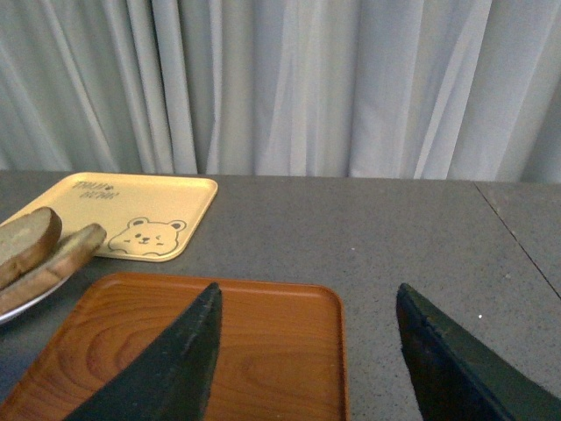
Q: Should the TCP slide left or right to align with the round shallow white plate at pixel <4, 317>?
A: Left.
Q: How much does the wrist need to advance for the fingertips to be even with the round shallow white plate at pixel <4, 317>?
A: About 16.8 cm.
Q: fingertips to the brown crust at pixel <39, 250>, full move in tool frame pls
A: Left by 27.2 cm, then down by 15.3 cm, then forward by 23.1 cm.
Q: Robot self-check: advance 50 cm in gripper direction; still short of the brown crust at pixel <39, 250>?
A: No.
